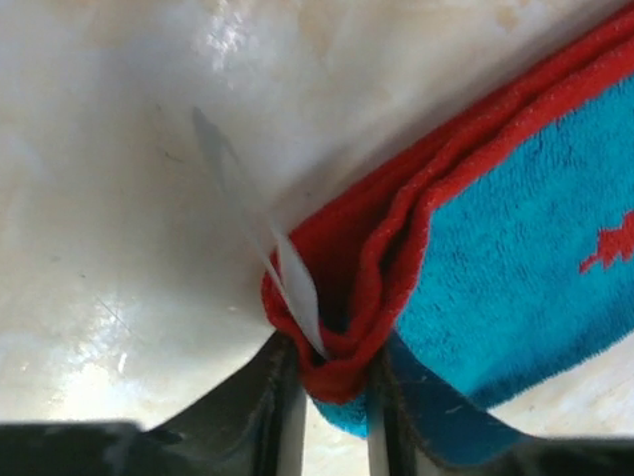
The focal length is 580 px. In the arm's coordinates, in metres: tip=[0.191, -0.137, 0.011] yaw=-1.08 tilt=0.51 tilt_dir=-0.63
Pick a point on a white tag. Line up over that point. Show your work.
White tag: at (293, 271)
Where the gripper would land: (333, 325)
Gap right in the picture ≈ -0.012 m
Gap up in the picture ≈ 0.027 m
Picture right, in the arm's axes = (cos(yaw), sin(yaw)) = (cos(-1.08), sin(-1.08)) = (0.471, -0.882)
Picture up, in the arm's axes = (-sin(yaw), cos(yaw)) = (0.882, 0.471)
Move = gap right · picture right + gap up · picture up = -0.012 · (0.471, -0.882) + 0.027 · (0.882, 0.471) = (0.018, 0.023) m
New position = tip + move = (0.191, -0.137) + (0.018, 0.023) = (0.209, -0.114) m
Length of the move = √(0.018² + 0.023²) = 0.029 m
Lined up to begin with (within 0.02 m)? 0.029 ≥ 0.02, so no
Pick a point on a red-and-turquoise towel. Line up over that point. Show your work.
Red-and-turquoise towel: at (585, 198)
Where the gripper would land: (333, 325)
Gap right in the picture ≈ 0.074 m
Gap up in the picture ≈ 0.023 m
Picture right, in the arm's axes = (cos(yaw), sin(yaw)) = (cos(-1.08), sin(-1.08)) = (0.471, -0.882)
Picture up, in the arm's axes = (-sin(yaw), cos(yaw)) = (0.882, 0.471)
Move = gap right · picture right + gap up · picture up = 0.074 · (0.471, -0.882) + 0.023 · (0.882, 0.471) = (0.055, -0.054) m
New position = tip + move = (0.191, -0.137) + (0.055, -0.054) = (0.246, -0.191) m
Length of the move = √(0.055² + (-0.054)²) = 0.077 m
Lined up to begin with (within 0.02 m)? 0.077 ≥ 0.02, so no
